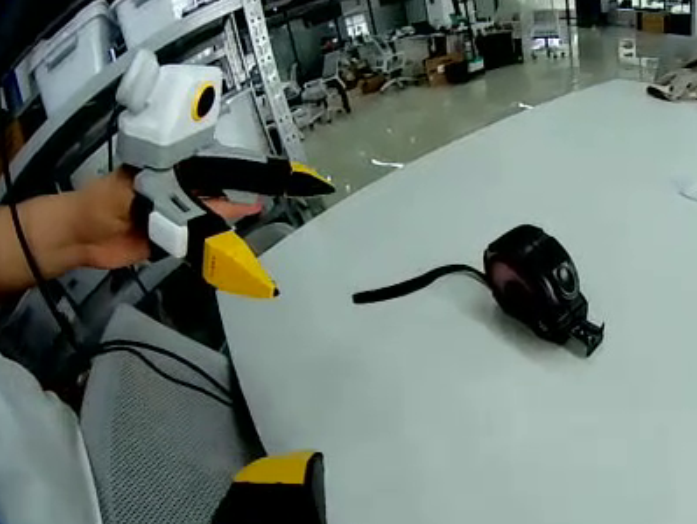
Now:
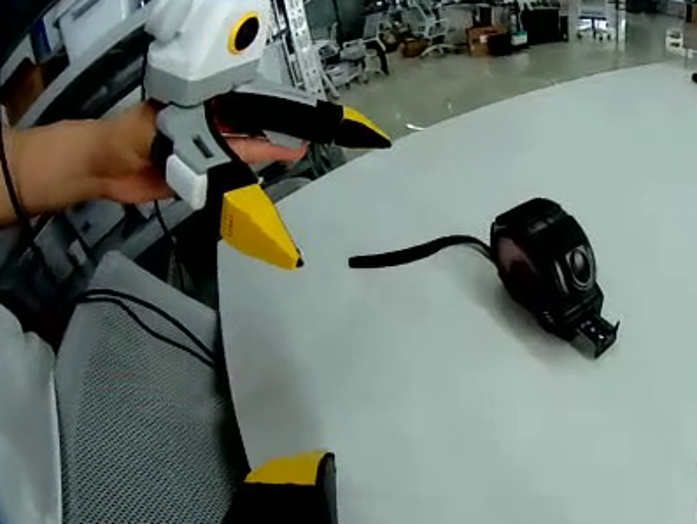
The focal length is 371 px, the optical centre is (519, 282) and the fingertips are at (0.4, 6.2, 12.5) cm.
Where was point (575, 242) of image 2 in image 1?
[559, 259]
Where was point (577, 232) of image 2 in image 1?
[559, 250]
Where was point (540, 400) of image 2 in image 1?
[543, 399]
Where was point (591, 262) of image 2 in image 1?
[574, 274]
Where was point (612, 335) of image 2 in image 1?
[599, 335]
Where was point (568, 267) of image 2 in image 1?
[555, 281]
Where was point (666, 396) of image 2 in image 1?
[653, 384]
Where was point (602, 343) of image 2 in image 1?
[591, 343]
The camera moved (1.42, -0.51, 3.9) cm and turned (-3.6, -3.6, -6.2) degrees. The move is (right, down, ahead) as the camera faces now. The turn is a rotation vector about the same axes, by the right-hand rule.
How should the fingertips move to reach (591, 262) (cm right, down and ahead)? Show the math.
Match in image 1: (574, 274)
Lens distortion: small
With the camera's turn undone = (574, 274) rotated by (3.6, 3.6, 6.2) degrees = (600, 258)
Shift in x = 600 − 591 = 9 px, too small to triangulate
Depth by eye ≈ 24.8 cm
Right of the camera = (x − centre x) × depth / focal length = (591 − 519) × 24.8 / 371 = 4.8 cm
Down from the camera = (y − centre y) × depth / focal length = (262 − 282) × 24.8 / 371 = -1.3 cm
From the fingertips = (right, down, depth) − fingertips = (4.8, -1.3, 24.8) − (0.4, 6.2, 12.5) = (4.4, -7.5, 12.3) cm
Would closing now pinch that exact spot? no
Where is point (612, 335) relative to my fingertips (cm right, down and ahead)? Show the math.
Match in image 1: (599, 335)
Lens distortion: small
With the camera's turn undone = (599, 335) rotated by (3.6, 3.6, 6.2) degrees = (618, 322)
Shift in y = 322 − 335 = -13 px
Pixels from centre = 322 − 282 = 40 px
Depth = (focal length × move down − pixels from centre × move ahead) / shift = (371 × (-0.51) − 40 × 3.9) / (-13) = (-189.21 − 156) / (-13) = -345.21 / (-13) = 26.6 cm
Right of the camera ≈ 6.8 cm
Down from the camera ≈ 3.9 cm
From the fingertips = (right, down, depth) − fingertips = (6.8, 3.9, 26.6) − (0.4, 6.2, 12.5) = (6.4, -2.3, 14.1) cm
Would closing now pinch that exact spot? no
